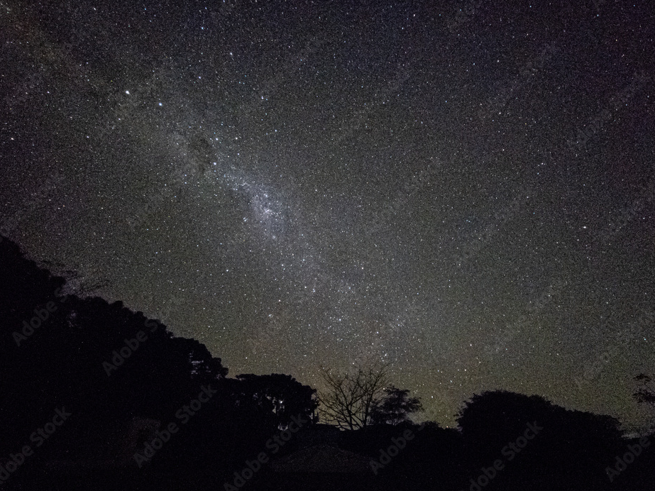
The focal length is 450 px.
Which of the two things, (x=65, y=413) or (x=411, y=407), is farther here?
(x=411, y=407)

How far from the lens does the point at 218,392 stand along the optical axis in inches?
1191

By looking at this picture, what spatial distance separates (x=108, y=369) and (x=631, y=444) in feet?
84.7

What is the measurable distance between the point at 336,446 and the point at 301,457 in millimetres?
1998

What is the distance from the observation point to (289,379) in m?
37.7

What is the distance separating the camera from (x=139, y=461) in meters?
22.6

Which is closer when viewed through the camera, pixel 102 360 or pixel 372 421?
pixel 102 360

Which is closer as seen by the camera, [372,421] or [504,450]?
[504,450]

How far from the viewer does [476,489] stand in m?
16.6

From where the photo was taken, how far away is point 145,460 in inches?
891

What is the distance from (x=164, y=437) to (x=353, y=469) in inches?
387

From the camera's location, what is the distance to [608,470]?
21.2 metres

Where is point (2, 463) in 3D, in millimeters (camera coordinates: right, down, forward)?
(-11084, 7450, 15242)

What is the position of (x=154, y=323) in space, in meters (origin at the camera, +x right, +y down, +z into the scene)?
(-9.82, 4.42, 25.45)

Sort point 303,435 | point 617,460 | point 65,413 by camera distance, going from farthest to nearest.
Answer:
point 303,435
point 617,460
point 65,413

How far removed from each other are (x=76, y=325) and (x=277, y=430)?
63.1 feet

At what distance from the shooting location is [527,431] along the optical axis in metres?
24.8

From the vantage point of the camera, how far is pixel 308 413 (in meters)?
37.8

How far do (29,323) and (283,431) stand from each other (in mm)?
21216

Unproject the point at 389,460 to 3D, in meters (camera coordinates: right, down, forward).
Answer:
(3.56, 12.48, 26.07)

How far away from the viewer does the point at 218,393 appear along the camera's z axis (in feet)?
99.5

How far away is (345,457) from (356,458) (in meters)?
0.57

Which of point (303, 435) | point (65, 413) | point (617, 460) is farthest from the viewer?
point (303, 435)
